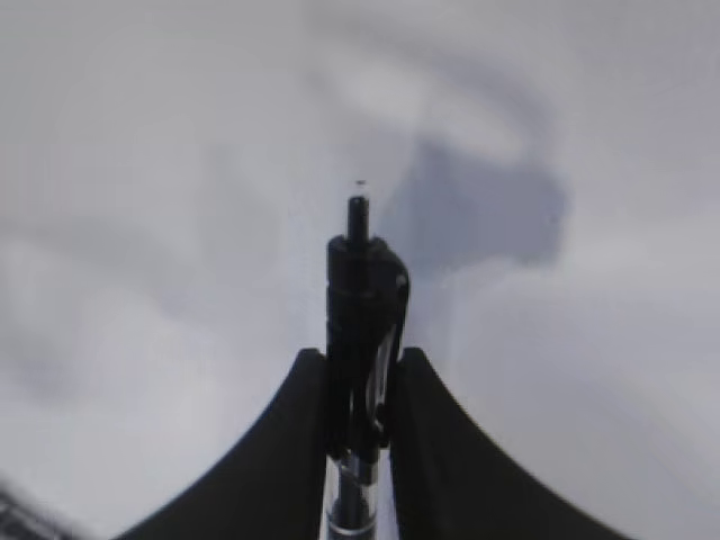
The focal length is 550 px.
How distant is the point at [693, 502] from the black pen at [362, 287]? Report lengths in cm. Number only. 12.7
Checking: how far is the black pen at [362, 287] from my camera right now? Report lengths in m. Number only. 0.100
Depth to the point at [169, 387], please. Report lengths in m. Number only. 0.159
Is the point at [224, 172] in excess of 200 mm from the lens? no
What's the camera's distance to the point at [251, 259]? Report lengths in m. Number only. 0.143
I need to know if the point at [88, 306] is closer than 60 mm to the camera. no
